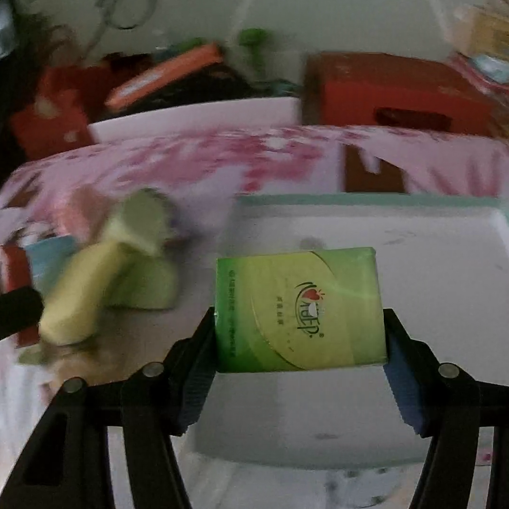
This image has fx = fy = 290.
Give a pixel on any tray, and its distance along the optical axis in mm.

[459, 257], 252 mm

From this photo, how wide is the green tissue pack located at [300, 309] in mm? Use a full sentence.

Measured across, the green tissue pack located at [300, 309] comes to 60 mm.

